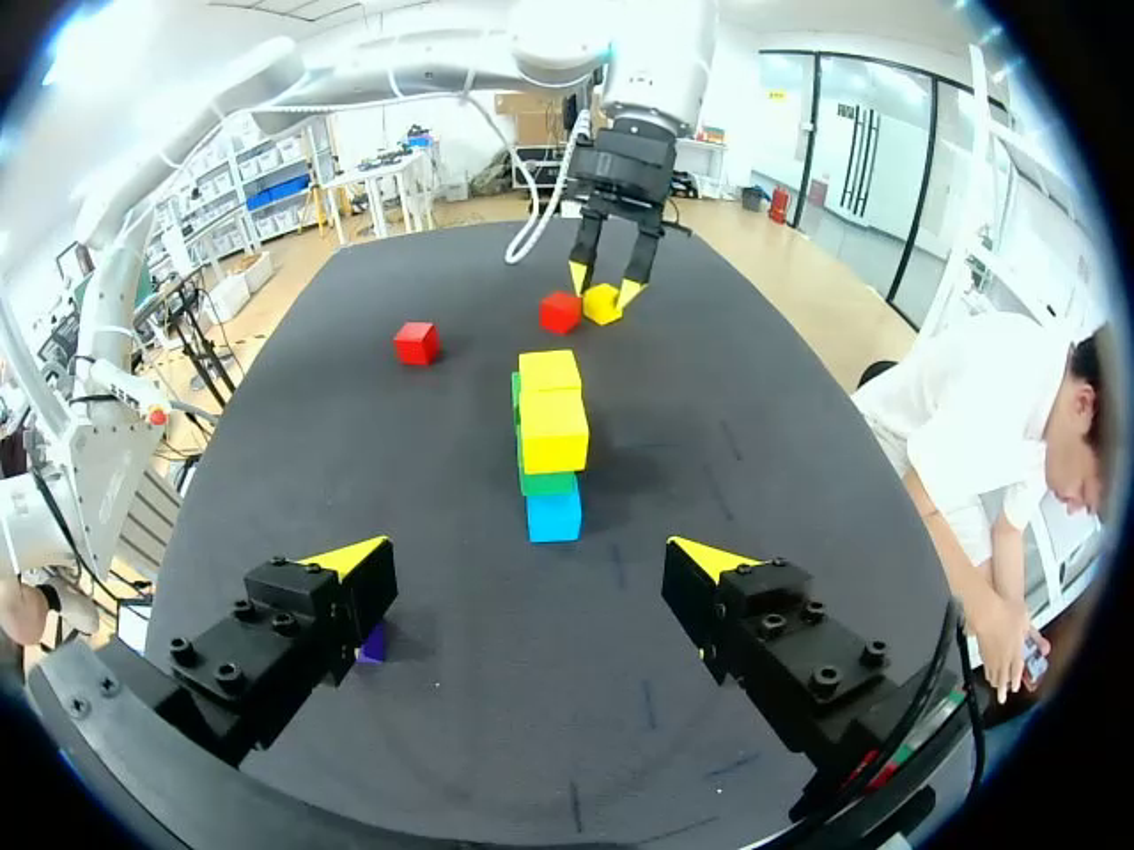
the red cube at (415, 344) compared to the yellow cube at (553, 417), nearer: The yellow cube.
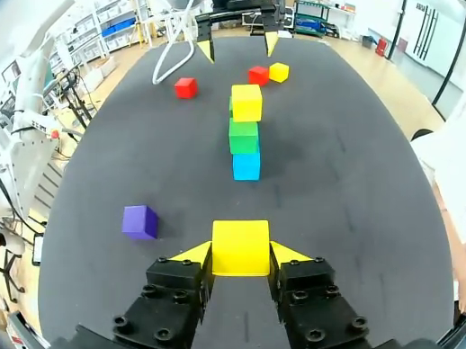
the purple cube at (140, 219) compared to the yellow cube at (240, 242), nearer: The yellow cube.
